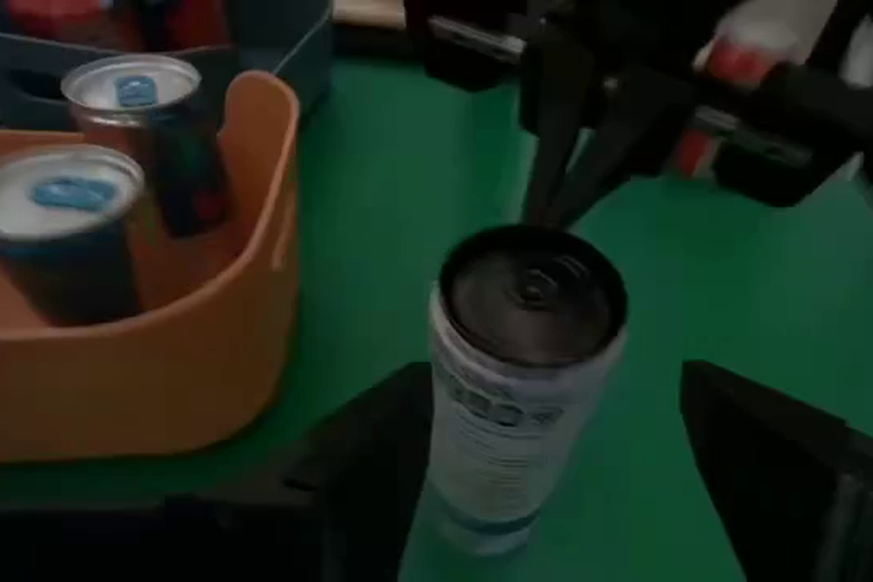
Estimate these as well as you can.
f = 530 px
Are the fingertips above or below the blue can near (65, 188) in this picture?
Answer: below
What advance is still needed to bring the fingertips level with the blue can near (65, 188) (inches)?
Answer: 3.3 inches
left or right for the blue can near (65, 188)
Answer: left
